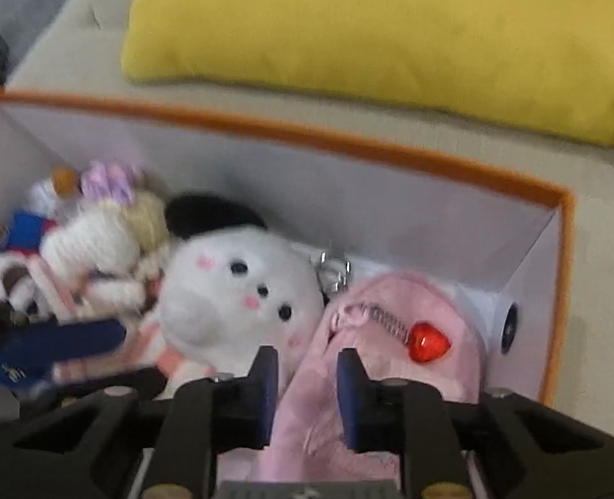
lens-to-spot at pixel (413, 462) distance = 0.065 m
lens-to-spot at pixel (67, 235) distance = 0.215 m
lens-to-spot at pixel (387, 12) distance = 0.264 m
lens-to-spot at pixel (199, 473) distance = 0.061 m
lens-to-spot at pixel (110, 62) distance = 0.374 m
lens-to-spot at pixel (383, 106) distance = 0.329 m
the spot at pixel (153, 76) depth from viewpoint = 0.340 m
